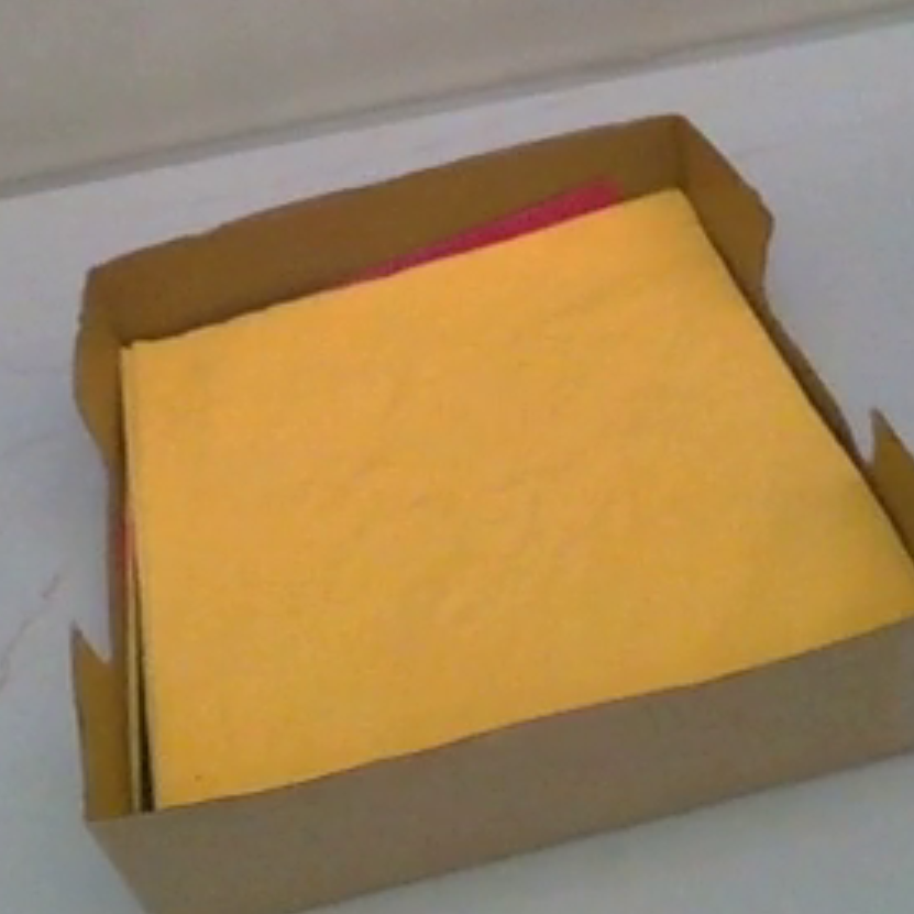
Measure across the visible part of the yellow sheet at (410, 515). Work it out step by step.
Physical size ≈ 19.9 cm
Endpoints: (141, 593), (807, 401)
Size in pixels = √((807 − 141)² + (593 − 401)²) = 693 px
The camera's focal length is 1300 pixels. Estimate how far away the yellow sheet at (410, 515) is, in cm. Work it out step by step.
Depth = focal length × physical size ÷ size in pixels = 1300 × 19.9 ÷ 693 = 37.3 cm
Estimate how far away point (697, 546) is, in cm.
34.5
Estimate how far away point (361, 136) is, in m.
0.561
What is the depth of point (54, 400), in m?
0.472
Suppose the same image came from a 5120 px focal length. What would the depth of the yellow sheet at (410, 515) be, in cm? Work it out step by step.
Depth = focal length × physical size ÷ size in pixels = 5120 × 19.9 ÷ 693 = 147.0 cm
